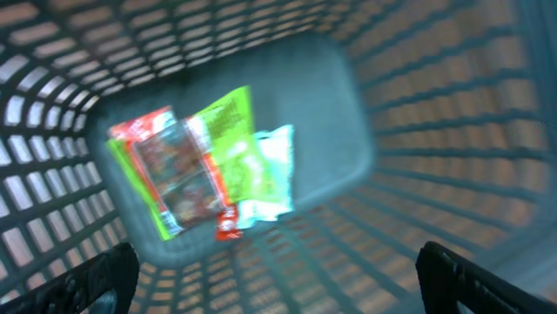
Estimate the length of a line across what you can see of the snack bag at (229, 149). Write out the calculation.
Real span ≈ 12.5 cm
Endpoints: (216, 101), (243, 199)
Span in the image = sqrt((243 - 216)^2 + (199 - 101)^2) = 102 px
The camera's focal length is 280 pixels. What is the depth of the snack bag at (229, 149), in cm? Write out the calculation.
Distance from the camera = focal length * real span / span in the image = 280 * 12.5 / 102 = 34.3 cm
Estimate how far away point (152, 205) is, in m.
0.344
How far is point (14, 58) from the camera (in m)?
0.192
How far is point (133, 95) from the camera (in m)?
0.339
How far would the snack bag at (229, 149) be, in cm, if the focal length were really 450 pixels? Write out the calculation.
Distance from the camera = focal length * real span / span in the image = 450 * 12.5 / 102 = 55.1 cm
